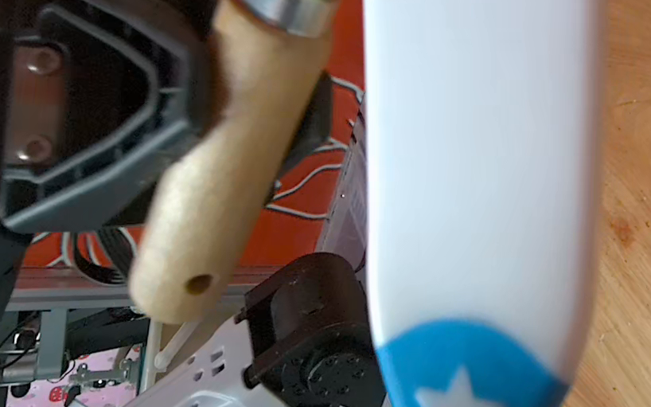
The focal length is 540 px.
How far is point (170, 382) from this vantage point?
368 millimetres

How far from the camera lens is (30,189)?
156 millimetres

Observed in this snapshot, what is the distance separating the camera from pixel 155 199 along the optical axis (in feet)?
0.506

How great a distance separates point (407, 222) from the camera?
6.6cm

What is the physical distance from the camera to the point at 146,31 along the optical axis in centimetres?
13.1

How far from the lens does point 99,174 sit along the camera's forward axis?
14.7 cm

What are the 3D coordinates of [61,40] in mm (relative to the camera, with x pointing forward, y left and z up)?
(149, 63, 39)

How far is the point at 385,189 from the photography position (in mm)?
66

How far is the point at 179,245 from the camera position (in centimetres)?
15.3

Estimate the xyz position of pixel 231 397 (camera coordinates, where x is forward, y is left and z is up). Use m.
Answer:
(0.340, 0.048, -0.101)

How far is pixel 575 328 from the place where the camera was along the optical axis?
0.208ft

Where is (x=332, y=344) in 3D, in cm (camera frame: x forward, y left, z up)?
(33.7, -0.8, -7.6)
